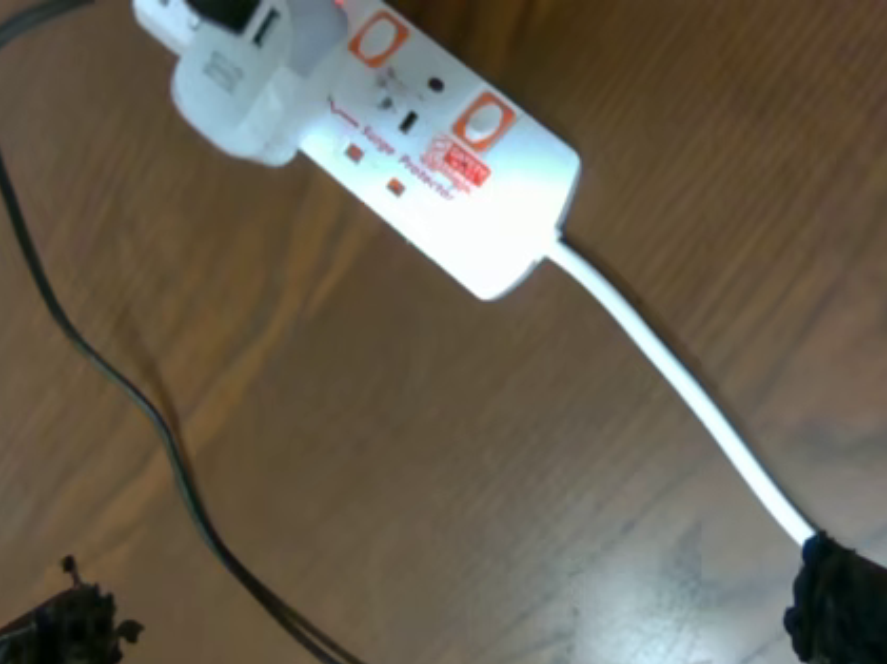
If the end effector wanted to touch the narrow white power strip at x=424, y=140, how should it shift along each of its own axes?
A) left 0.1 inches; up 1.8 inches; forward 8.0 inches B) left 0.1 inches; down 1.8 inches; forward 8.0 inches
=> A
